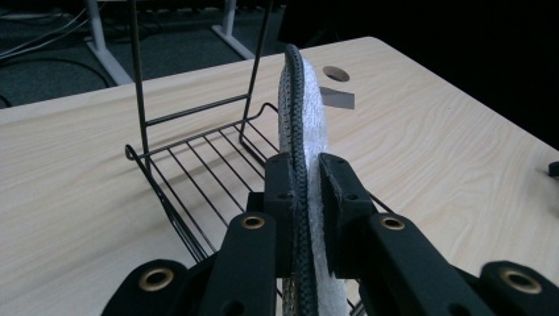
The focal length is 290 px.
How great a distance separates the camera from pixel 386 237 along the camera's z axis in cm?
6.5

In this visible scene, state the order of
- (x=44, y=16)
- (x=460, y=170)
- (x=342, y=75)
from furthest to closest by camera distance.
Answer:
(x=44, y=16)
(x=342, y=75)
(x=460, y=170)

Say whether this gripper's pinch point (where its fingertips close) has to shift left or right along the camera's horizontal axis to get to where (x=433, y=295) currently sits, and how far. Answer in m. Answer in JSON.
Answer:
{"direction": "right", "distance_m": 0.016}

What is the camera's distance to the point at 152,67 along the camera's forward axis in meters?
1.516

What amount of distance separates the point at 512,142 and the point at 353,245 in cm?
56.5

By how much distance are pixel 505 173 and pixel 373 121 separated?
21.2 cm

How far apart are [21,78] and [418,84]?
155.7 cm

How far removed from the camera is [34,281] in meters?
0.187

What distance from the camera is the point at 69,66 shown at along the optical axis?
135.6 centimetres

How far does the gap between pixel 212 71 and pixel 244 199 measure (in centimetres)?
21.8

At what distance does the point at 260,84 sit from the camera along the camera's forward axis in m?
0.412

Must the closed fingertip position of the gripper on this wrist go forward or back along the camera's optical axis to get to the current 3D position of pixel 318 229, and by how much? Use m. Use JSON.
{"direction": "back", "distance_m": 0.024}

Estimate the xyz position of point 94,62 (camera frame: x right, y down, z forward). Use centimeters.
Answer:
(-92.3, -47.8, 142.2)

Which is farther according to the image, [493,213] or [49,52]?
[49,52]

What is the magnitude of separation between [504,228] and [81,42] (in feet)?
6.203

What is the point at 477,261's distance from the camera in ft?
0.965

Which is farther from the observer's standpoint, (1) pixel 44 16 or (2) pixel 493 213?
(1) pixel 44 16

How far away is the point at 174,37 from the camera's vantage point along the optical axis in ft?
5.822

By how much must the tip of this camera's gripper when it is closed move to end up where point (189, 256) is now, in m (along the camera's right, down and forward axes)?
(-0.080, 0.071, 0.110)

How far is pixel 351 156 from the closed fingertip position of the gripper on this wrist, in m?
0.255

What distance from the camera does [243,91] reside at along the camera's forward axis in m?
0.390

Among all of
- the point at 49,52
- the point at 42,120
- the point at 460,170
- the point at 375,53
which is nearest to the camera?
the point at 42,120

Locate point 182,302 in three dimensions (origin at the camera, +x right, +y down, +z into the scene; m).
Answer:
(-0.018, 0.027, 0.053)

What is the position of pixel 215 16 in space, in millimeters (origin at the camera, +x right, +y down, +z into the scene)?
(-466, -1053, 2118)

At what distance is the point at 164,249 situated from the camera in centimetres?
22.1

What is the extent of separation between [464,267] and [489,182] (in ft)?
0.563
